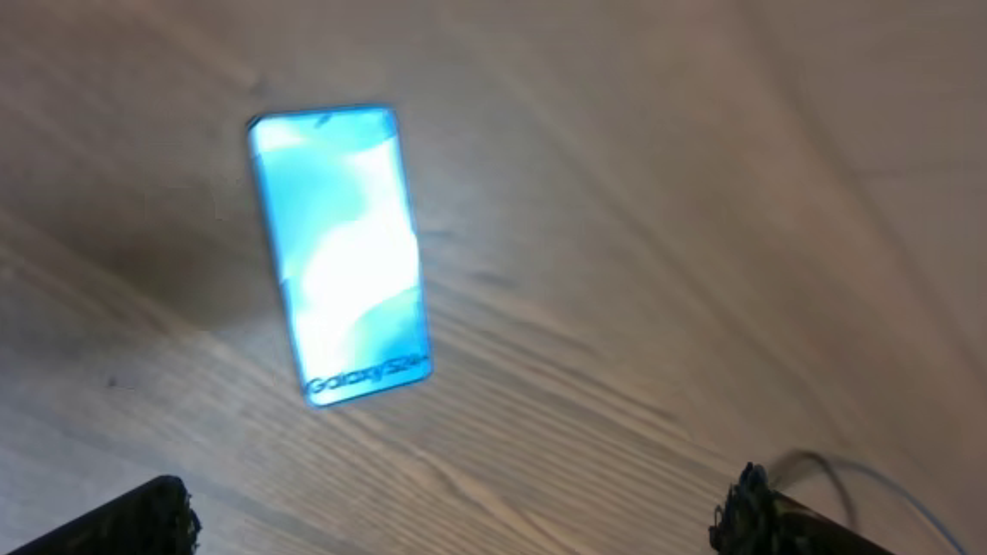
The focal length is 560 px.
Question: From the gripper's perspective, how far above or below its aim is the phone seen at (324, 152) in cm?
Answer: Up 1.9 centimeters

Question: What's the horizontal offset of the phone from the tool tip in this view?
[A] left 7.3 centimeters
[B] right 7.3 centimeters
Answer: [A]

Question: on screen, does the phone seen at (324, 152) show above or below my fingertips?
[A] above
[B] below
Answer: [A]

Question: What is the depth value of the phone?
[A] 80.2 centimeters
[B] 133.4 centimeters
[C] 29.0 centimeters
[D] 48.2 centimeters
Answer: [C]

